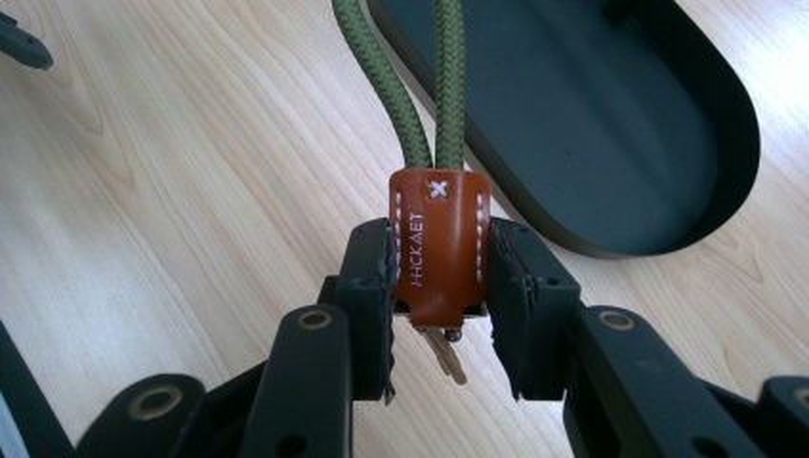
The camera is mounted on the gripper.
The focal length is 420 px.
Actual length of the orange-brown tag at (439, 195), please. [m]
0.036 meters
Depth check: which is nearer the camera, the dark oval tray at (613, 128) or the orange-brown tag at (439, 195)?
the orange-brown tag
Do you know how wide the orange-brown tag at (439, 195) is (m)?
0.021 meters
